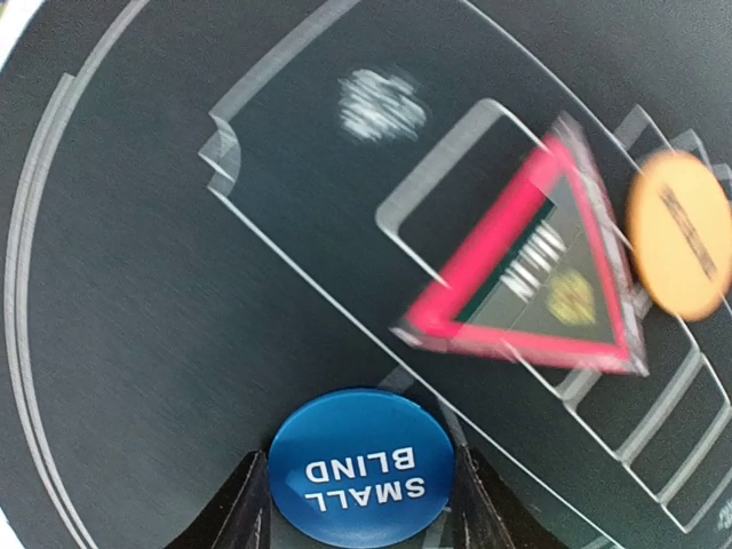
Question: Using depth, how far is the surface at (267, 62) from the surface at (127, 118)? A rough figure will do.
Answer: around 4 cm

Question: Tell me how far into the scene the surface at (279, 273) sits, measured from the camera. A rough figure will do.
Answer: around 9 cm

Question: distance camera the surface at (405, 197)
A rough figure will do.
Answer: around 9 cm

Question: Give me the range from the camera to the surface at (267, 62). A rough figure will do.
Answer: around 9 cm

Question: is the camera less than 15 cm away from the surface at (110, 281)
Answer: yes

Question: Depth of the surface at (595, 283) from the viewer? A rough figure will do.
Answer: around 9 cm

